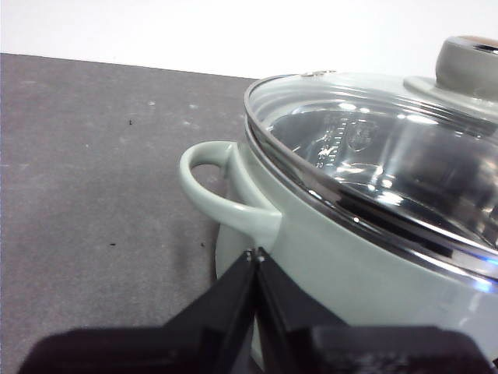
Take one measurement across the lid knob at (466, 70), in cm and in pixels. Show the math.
Real span ≈ 3.2 cm
Opposite edges: (466, 36), (466, 95)
Apparent span = 95 - 36 = 59 px
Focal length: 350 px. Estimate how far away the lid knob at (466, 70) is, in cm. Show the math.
Depth = focal length · real span / apparent span = 350 · 3.2 / 59 = 19.0 cm
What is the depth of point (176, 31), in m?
0.71
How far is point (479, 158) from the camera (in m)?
0.29
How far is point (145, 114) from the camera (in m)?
0.52
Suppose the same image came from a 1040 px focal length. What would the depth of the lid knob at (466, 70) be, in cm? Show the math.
Depth = focal length · real span / apparent span = 1040 · 3.2 / 59 = 56.4 cm
